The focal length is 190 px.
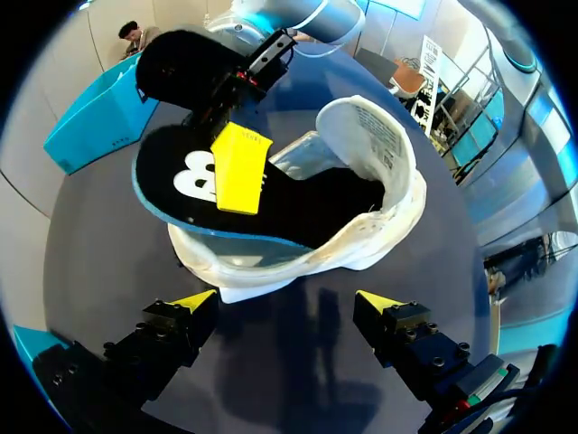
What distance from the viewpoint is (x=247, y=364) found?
0.518ft

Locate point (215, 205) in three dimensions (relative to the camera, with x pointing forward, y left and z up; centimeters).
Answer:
(7.9, 3.1, 0.7)

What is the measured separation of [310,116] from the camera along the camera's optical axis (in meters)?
0.312

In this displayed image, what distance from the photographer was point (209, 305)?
0.317 ft

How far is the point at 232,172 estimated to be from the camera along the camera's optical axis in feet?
0.266

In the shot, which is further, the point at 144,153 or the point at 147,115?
the point at 147,115

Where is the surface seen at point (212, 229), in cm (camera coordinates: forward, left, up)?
(7.6, 3.1, -0.3)

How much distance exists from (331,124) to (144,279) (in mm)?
258

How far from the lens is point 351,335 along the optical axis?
17.7cm

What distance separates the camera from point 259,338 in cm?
17.1

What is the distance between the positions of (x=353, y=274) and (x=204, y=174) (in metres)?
0.189

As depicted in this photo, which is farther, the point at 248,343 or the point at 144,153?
the point at 248,343

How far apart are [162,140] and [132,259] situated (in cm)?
20.9

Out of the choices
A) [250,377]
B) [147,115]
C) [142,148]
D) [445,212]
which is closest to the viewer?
[142,148]

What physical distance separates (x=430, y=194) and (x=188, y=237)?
1.155 feet

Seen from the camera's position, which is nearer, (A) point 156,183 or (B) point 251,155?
(A) point 156,183

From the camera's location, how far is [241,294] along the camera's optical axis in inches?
6.61

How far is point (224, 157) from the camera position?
8.1cm

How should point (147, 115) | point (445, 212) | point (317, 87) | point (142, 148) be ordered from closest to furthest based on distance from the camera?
point (142, 148) → point (445, 212) → point (147, 115) → point (317, 87)

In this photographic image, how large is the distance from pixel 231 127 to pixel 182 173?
31 mm

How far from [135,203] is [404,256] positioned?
0.392 meters

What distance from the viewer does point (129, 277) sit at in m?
0.179

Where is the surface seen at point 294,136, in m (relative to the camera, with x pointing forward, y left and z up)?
(0.286, -0.012, 0.137)
